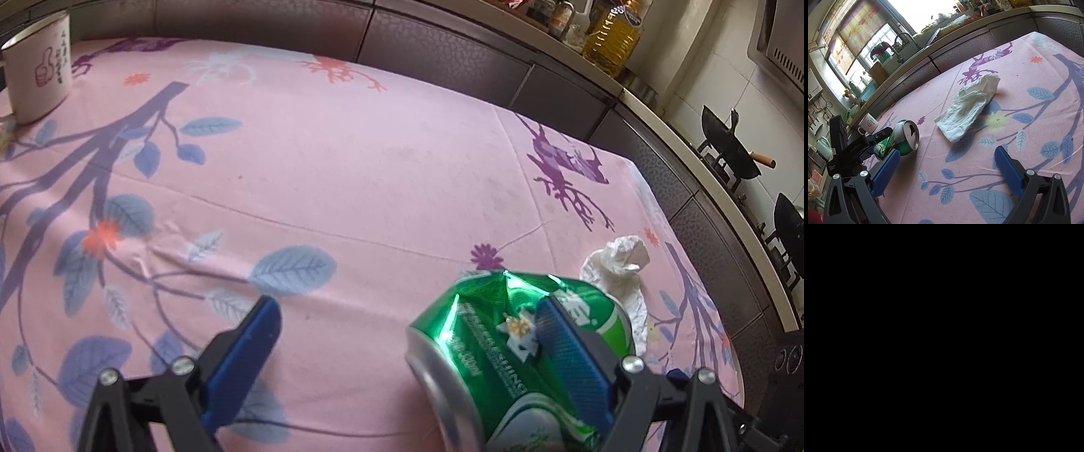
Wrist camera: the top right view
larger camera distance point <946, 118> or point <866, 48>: Point <866, 48>
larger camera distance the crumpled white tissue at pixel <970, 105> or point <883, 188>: The crumpled white tissue at pixel <970, 105>
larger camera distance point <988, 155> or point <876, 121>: Point <876, 121>
